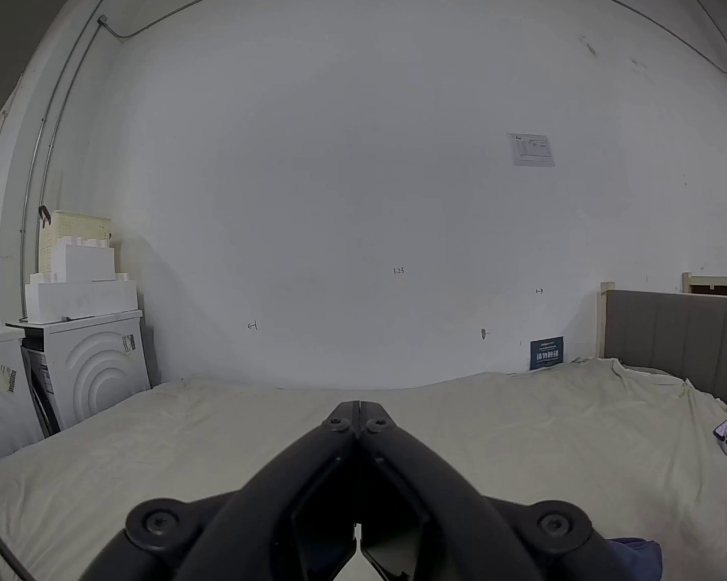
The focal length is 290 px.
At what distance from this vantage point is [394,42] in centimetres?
108.7

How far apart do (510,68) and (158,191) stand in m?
1.96

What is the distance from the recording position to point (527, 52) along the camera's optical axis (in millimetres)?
1019

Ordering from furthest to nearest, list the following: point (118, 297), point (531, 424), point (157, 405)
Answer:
point (118, 297), point (157, 405), point (531, 424)

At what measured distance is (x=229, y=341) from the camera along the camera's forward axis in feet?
3.99

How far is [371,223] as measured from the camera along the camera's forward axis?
1144 millimetres

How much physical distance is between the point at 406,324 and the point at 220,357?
0.86 m

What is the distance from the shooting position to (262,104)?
116.1 centimetres

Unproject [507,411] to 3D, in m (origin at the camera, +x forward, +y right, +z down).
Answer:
(0.754, 0.436, 0.369)

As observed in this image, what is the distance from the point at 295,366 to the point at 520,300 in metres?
1.00

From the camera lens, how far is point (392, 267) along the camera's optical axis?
3.753 feet

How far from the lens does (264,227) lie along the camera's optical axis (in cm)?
118.2

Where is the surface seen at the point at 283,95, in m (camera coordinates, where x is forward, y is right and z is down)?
(1.150, -0.387, -0.945)

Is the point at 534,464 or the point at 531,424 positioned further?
the point at 531,424

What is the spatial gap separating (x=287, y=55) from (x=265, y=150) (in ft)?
1.94

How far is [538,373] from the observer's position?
3.277 feet

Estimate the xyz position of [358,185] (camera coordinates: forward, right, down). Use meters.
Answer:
(1.141, -0.021, -0.437)

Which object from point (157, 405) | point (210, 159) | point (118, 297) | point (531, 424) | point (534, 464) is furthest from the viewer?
point (210, 159)

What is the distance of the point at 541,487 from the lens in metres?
0.41

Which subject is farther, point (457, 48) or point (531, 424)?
point (457, 48)

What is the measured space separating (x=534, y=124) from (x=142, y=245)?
2097mm

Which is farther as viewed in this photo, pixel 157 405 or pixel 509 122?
pixel 509 122

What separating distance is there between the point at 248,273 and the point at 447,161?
985 millimetres
